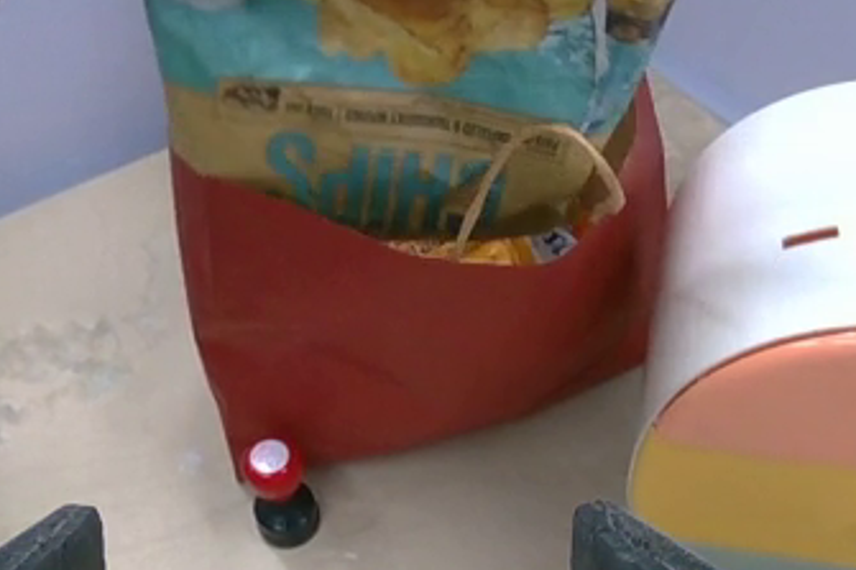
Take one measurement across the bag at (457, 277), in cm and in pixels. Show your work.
True span ≈ 25.2 cm
Opposite edges: (193, 318), (660, 247)
Span in the image = √((660 - 193)² + (318 - 247)²) = 472 px
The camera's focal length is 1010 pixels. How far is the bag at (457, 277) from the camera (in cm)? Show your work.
Depth = focal length × true span / span in the image = 1010 × 25.2 / 472 = 53.9 cm
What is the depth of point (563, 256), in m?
0.475
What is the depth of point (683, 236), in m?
0.503
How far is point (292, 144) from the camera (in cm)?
44.6
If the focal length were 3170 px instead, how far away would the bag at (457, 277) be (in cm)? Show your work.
Depth = focal length × true span / span in the image = 3170 × 25.2 / 472 = 169.2 cm
